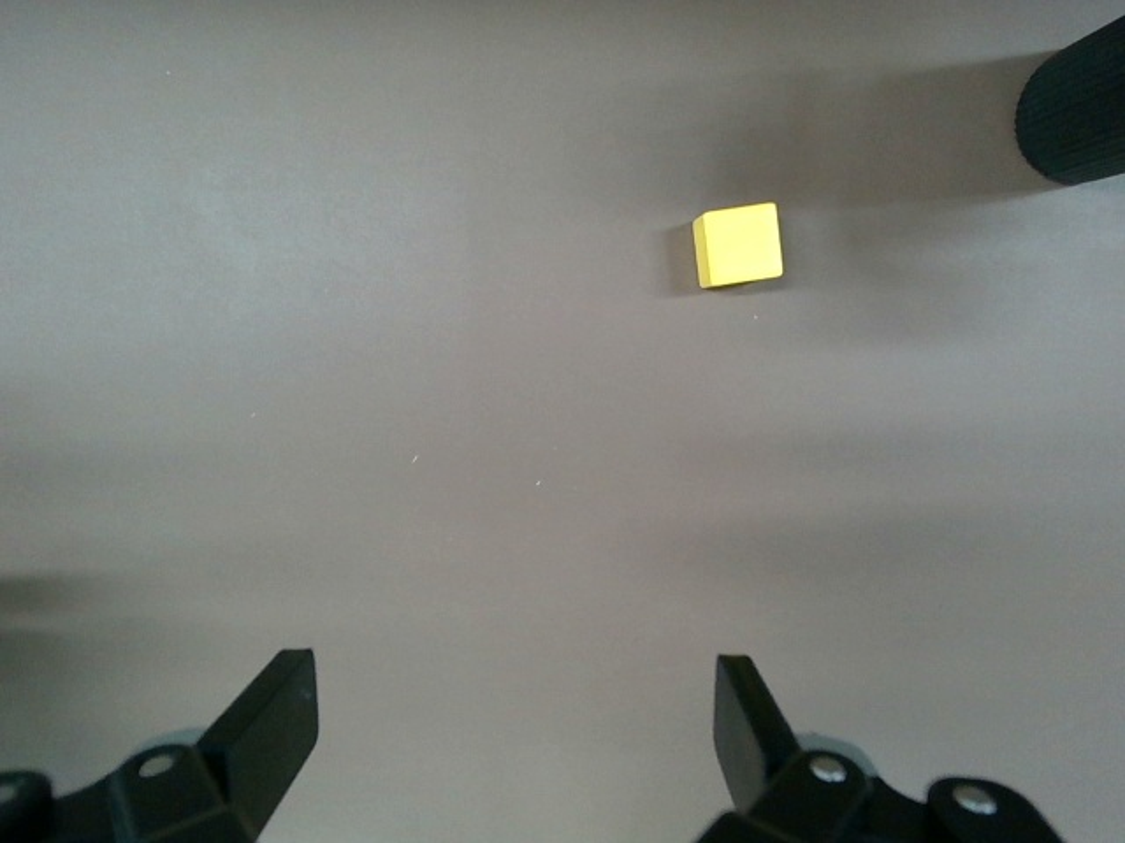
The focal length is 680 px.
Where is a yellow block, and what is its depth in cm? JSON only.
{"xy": [735, 237], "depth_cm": 45.9}
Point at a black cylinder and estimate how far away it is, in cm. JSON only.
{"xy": [1073, 100], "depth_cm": 42.6}
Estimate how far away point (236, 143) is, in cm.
50.3
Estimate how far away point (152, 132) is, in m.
0.503
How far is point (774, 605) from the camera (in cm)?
55.6
